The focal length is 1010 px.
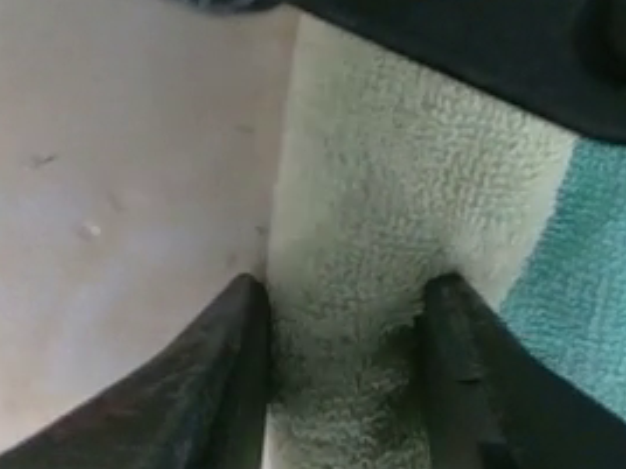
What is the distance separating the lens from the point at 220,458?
10.2cm

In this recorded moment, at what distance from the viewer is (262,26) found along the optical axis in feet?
0.448

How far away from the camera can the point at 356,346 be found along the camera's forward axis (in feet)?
0.455

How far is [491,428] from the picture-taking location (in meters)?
0.086

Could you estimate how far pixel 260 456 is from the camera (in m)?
0.144

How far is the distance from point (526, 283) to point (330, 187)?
3.5 cm

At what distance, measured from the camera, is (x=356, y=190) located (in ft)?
0.430

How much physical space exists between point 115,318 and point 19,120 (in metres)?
0.033

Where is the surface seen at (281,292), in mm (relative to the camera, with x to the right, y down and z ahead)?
(-4, 8, 141)

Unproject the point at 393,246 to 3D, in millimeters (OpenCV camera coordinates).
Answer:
(11, 1, 134)

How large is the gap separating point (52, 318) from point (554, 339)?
73mm

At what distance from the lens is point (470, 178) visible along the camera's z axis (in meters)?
0.132

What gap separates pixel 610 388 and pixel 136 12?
0.089m

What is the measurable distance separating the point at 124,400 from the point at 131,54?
0.055 m

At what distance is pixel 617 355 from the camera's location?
153 mm

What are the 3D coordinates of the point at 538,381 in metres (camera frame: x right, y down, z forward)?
(0.022, 0.014, 0.098)

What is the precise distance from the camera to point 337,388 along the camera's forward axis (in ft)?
0.463

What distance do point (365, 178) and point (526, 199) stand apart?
24 millimetres
